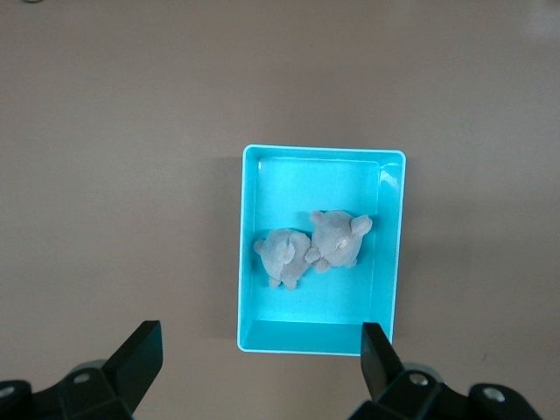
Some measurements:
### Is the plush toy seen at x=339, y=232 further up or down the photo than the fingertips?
The plush toy seen at x=339, y=232 is further up in the photo.

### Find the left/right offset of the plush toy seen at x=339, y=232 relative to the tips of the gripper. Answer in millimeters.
Should be 99 millimeters right.

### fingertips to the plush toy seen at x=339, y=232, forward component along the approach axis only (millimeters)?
Approx. 379 millimeters.

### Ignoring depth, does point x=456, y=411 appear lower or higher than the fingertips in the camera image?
In the camera image, point x=456, y=411 appears lower than the fingertips.

